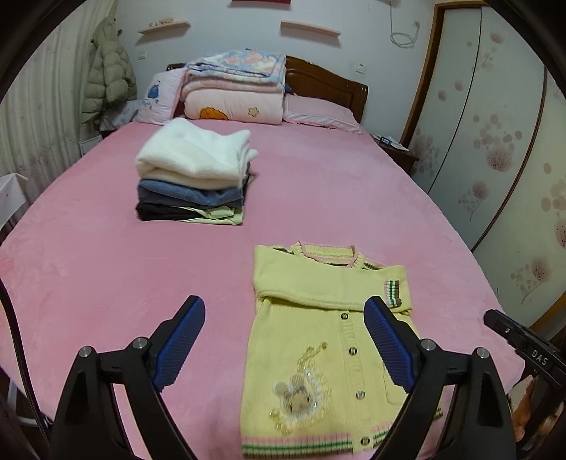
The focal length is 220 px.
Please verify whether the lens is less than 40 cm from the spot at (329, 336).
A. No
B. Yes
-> B
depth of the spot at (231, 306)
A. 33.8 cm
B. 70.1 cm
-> A
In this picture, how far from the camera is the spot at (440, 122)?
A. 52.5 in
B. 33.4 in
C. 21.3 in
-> A
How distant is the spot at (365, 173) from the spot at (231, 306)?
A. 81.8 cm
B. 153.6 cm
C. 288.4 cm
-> A
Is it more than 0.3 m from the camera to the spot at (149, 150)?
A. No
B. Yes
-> B
